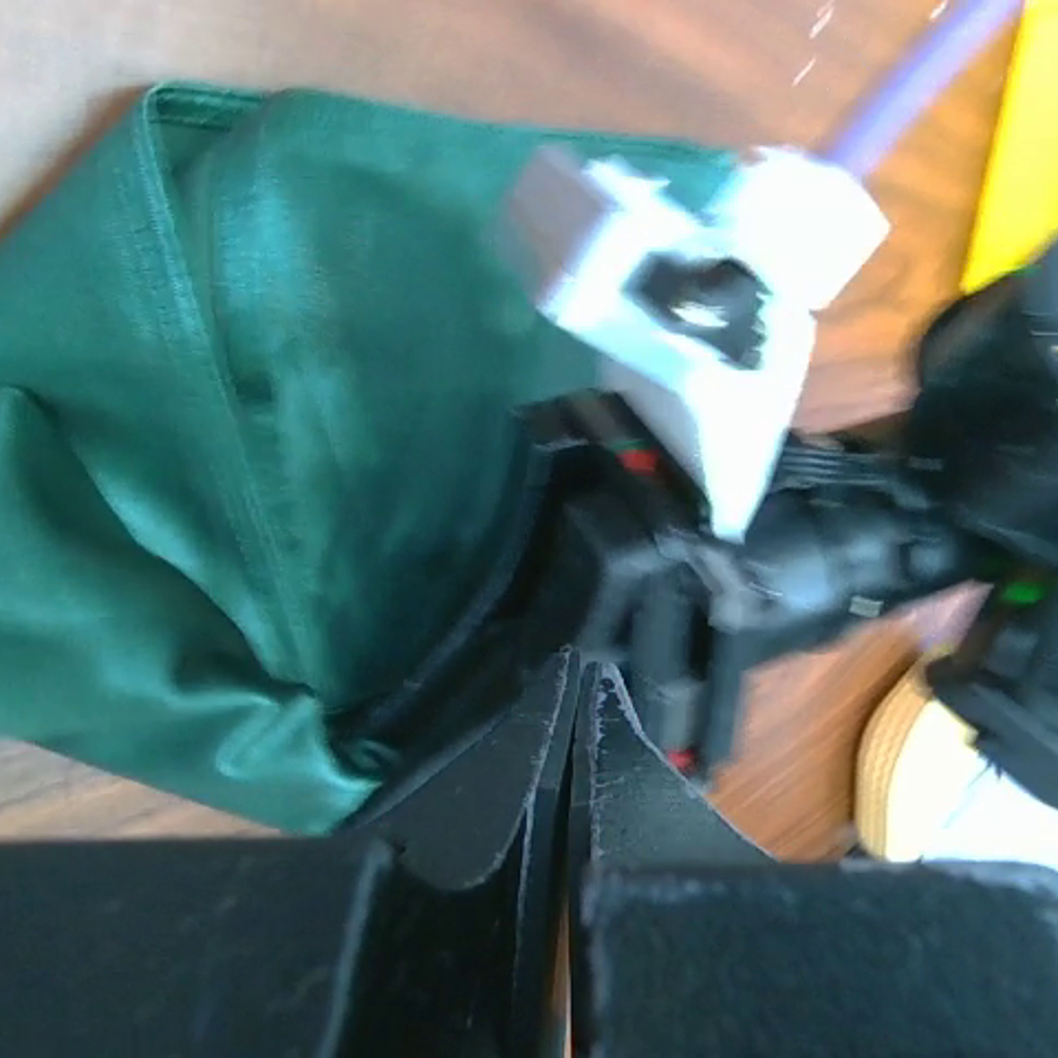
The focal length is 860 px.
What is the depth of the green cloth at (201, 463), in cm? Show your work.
Actual span ≈ 15.9 cm
Endpoints: (43, 743), (403, 108)
Span in pixels = √((403 - 43)² + (743 - 108)²) = 730 px
Distance = focal length × actual span / span in pixels = 860 × 15.9 / 730 = 18.7 cm
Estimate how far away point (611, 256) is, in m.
0.14
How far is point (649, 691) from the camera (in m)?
0.20
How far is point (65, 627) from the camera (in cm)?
16.3
